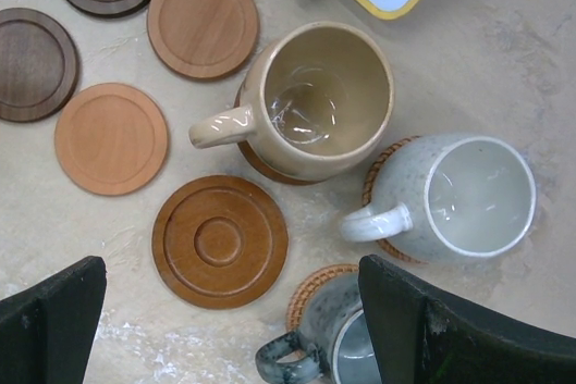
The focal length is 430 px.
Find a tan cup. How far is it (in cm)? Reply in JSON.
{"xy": [313, 113], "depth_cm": 34.4}
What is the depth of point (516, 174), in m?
0.28
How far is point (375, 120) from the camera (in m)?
0.28
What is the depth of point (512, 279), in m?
0.37
